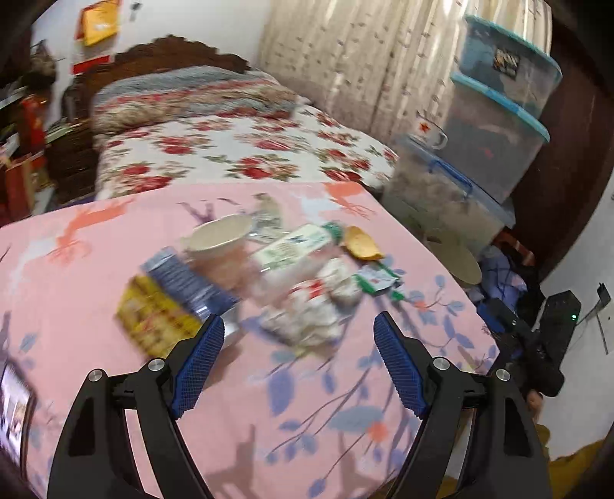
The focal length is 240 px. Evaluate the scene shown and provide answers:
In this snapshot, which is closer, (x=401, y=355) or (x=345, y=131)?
(x=401, y=355)

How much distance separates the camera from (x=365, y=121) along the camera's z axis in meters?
1.37

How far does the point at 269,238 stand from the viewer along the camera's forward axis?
402 millimetres

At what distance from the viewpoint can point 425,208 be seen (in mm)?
687

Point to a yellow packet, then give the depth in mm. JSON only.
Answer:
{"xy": [157, 319], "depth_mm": 197}

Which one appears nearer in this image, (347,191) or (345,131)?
(347,191)

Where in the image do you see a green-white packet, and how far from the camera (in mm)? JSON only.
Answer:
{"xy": [378, 280], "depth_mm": 383}

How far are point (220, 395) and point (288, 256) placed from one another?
0.18 m

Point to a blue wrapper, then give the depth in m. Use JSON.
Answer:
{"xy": [188, 284], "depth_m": 0.229}

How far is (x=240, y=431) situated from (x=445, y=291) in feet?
1.46

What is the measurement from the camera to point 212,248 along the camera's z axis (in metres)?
0.24

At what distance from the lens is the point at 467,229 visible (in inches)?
23.38

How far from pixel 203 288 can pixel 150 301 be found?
0.06 meters

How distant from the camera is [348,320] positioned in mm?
316

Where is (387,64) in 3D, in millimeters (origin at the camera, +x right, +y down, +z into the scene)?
(543, -1213, 1024)

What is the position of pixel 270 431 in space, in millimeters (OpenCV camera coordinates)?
(-31, 175, 190)

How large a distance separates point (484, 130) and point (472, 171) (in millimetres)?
148

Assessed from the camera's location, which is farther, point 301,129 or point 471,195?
point 301,129

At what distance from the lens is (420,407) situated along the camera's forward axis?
0.06m

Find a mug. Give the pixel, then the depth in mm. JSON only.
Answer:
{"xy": [428, 133], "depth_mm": 585}

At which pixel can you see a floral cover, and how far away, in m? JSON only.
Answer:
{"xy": [238, 154], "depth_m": 0.819}

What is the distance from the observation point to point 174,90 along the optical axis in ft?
3.99

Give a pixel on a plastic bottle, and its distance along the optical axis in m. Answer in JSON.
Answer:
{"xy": [296, 250], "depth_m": 0.297}
